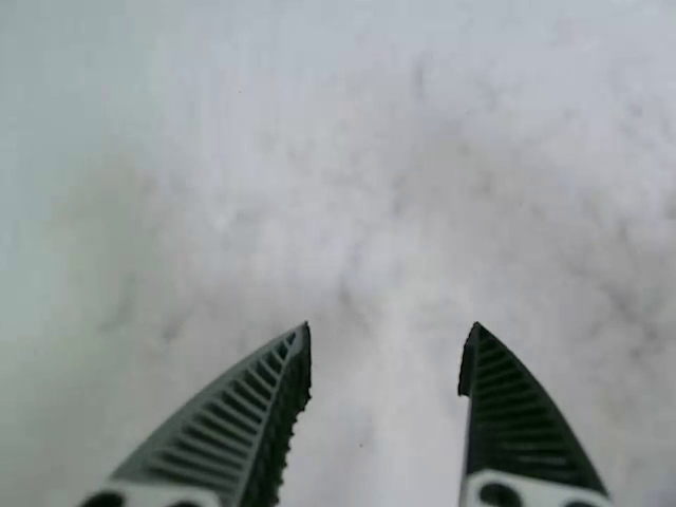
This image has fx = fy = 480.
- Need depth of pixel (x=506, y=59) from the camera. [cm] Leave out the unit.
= 16.2
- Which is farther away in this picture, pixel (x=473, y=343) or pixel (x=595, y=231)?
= pixel (x=595, y=231)
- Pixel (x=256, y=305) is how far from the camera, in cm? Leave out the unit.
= 16.1
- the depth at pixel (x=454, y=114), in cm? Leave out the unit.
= 16.2
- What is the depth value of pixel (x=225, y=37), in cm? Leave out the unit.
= 17.9
